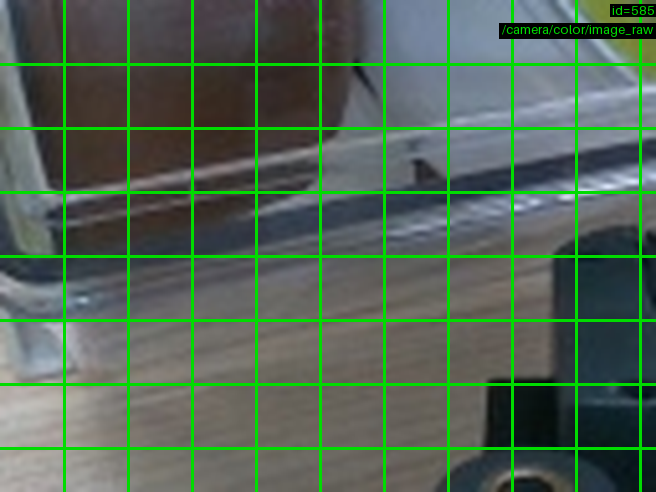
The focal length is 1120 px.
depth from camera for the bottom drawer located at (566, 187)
Maybe 10.1cm.
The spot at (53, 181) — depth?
9.6cm from the camera.
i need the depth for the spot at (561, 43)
The spot at (561, 43) sits about 11.3cm away.
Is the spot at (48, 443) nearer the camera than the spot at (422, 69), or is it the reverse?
The closer one is the spot at (422, 69).
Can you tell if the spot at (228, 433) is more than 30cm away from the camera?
Nope.
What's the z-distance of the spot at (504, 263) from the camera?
About 19.0cm.
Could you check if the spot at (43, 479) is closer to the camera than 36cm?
Yep.
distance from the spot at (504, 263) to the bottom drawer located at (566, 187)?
They're about 9.1cm apart.
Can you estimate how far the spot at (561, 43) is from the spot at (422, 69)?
About 1.9cm.
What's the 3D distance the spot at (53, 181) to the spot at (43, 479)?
About 8.2cm apart.
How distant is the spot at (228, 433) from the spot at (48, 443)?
Roughly 2.5cm.
